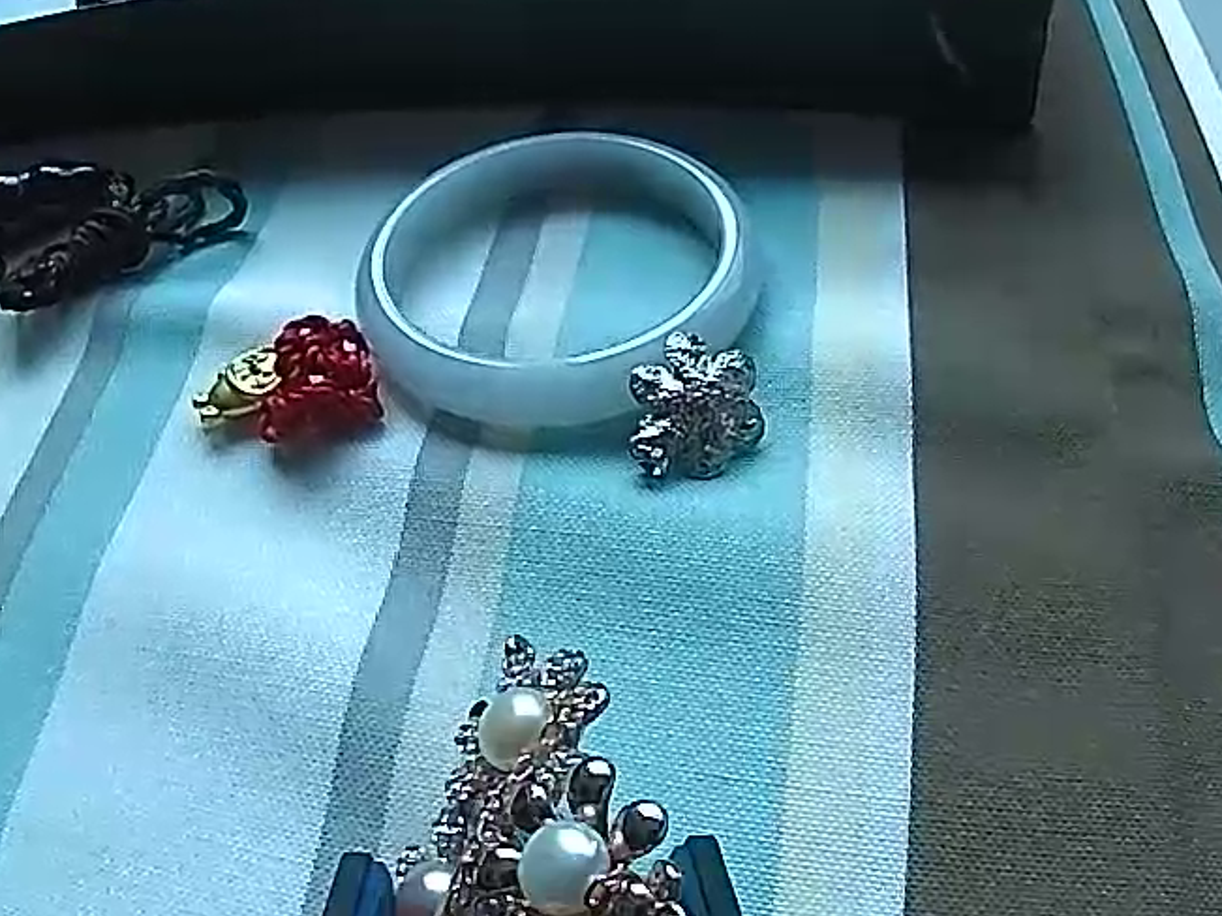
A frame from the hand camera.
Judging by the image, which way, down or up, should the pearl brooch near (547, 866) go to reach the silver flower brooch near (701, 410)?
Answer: up
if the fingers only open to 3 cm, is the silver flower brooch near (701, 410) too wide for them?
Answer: no
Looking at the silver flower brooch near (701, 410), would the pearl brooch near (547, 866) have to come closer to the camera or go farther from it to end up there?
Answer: farther
